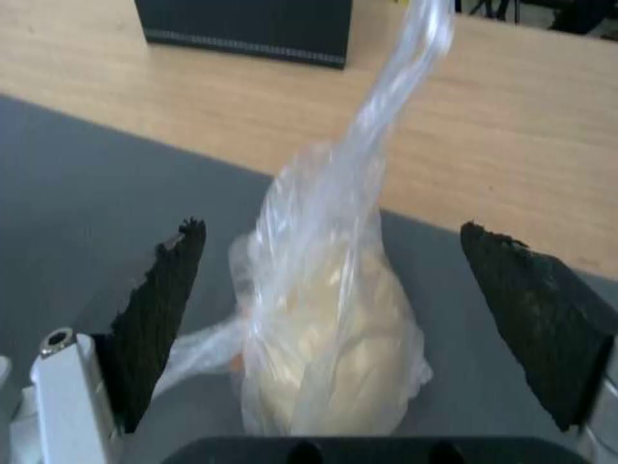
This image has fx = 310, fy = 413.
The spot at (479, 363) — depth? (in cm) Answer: 16.6
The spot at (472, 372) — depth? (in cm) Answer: 16.3
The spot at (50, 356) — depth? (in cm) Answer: 6.5
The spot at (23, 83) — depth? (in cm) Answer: 27.1
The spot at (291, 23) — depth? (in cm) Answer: 28.4
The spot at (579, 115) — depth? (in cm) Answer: 27.7
